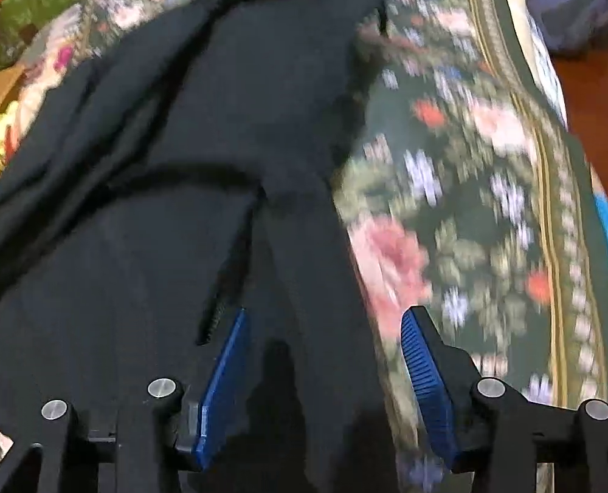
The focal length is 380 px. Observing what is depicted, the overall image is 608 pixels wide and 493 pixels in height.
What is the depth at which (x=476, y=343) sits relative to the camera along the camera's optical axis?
157 mm

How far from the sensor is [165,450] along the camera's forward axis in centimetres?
6.2

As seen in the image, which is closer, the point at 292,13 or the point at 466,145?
the point at 466,145

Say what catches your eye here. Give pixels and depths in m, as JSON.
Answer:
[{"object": "floral bedspread", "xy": [455, 163], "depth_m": 0.204}]

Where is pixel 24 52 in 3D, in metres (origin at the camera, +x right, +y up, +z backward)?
(-0.961, 0.631, -0.877)

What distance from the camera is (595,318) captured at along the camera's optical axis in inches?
6.16

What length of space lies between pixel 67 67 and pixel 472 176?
2.252 ft

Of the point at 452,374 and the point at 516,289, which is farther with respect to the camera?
the point at 516,289

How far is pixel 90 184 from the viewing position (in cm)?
22.4

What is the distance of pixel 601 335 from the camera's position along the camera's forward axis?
150 mm

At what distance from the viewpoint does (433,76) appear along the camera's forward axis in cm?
24.7

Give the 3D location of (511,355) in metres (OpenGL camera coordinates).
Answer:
(0.095, -0.052, -0.150)

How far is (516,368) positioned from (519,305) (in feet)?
0.118

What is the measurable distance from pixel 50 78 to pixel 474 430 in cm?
79.4

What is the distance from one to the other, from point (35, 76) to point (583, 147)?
5.219 ft

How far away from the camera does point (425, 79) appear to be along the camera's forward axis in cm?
24.1

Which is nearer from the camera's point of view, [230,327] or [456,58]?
[230,327]

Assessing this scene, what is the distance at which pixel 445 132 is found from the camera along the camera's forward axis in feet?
0.695
